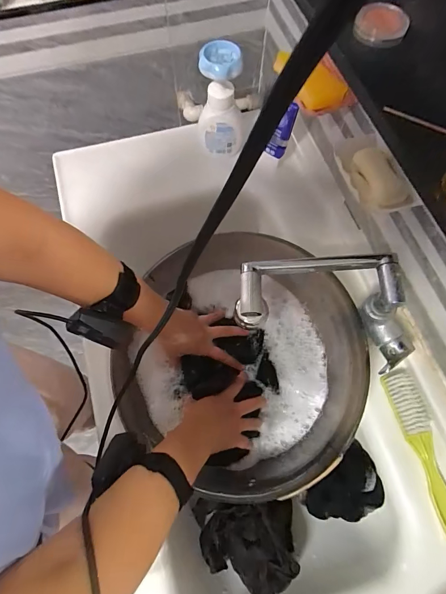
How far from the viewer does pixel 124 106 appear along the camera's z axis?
32.84 inches

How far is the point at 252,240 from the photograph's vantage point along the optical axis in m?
0.54

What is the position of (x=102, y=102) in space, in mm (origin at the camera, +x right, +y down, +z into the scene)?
(-286, -463, 800)

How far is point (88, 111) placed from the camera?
0.80m

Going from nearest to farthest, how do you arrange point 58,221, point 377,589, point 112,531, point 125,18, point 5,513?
point 5,513
point 112,531
point 58,221
point 377,589
point 125,18

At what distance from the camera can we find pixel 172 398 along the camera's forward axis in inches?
21.17

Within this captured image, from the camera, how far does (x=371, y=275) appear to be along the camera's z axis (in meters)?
0.57

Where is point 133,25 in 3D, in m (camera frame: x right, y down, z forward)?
(-0.175, -0.532, 0.656)

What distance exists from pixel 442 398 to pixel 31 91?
3.130ft

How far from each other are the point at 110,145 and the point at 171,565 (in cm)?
75.7

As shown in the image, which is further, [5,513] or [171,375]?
[171,375]

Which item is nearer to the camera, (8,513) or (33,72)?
(8,513)

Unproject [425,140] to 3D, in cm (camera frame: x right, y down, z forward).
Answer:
(19.0, -14.7, 31.4)

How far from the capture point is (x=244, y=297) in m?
0.45

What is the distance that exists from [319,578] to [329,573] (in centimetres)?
1.6

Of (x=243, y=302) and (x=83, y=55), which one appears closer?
(x=243, y=302)

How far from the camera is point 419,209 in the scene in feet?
1.44

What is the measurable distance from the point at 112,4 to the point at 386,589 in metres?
1.02

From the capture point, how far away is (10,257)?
0.30m

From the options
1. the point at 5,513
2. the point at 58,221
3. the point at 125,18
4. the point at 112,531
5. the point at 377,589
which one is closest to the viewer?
the point at 5,513

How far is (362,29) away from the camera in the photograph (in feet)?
1.21

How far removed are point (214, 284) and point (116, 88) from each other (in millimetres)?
553

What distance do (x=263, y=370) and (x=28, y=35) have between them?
743mm
